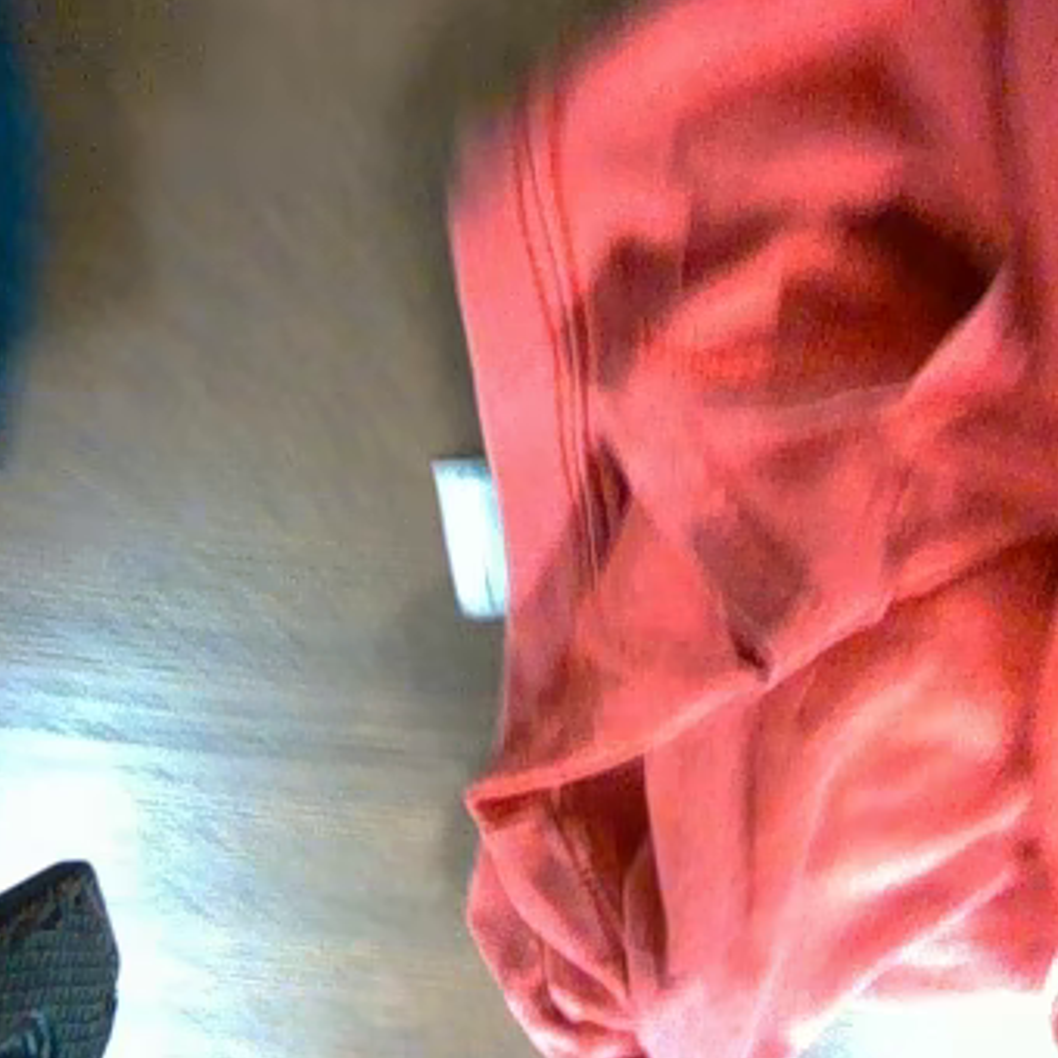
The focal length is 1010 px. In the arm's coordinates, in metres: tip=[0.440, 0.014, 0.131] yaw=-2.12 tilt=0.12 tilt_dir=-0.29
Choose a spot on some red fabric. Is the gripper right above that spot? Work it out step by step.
Red fabric: pixel (1050, 474)
Spot straight below the gripper: (622, 529)
Offset right in the picture ~ 0.084 m
Offset up in the picture ~ 0.013 m
Picture right, in the arm's axes = (cos(yaw), sin(yaw)) = (cos(-2.12), sin(-2.12)) = (-0.522, -0.853)
Picture up, in the arm's axes = (-sin(yaw), cos(yaw)) = (0.853, -0.522)
Move = offset right * picture right + offset up * picture up = 0.084 * (-0.522, -0.853) + 0.013 * (0.853, -0.522) = (-0.033, -0.078) m
Target = tip + move = (0.440, 0.014) + (-0.033, -0.078) = (0.407, -0.064) m
Length of the move = sqrt((-0.033)**2 + (-0.078)**2) = 0.085 m
Lined up (within 0.02 m)? 0.085 >= 0.02, so no
